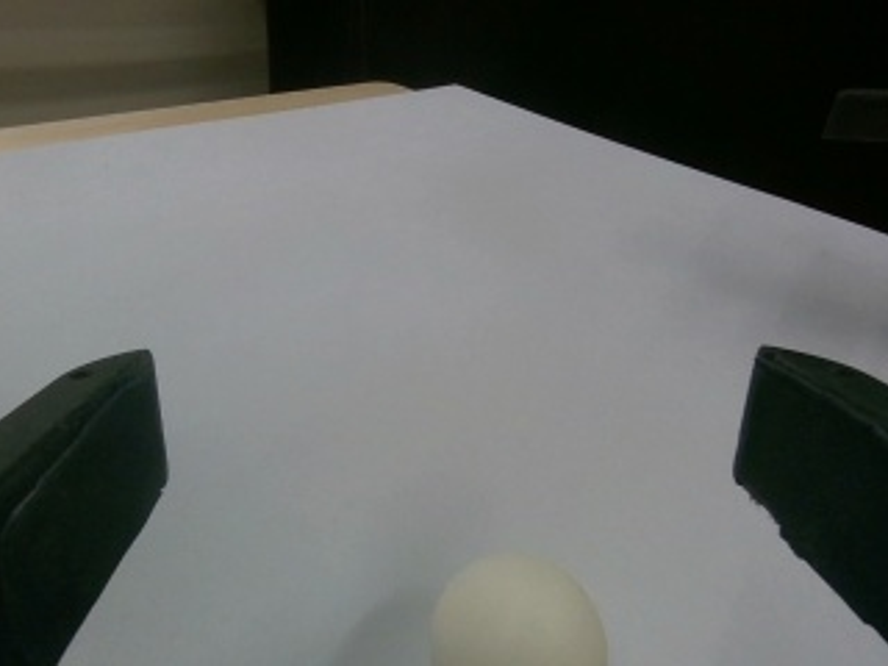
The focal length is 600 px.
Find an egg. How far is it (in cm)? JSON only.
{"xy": [520, 614], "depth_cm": 13.0}
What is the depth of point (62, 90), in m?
1.417
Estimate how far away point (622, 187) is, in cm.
46.4
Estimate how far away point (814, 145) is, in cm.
68.8
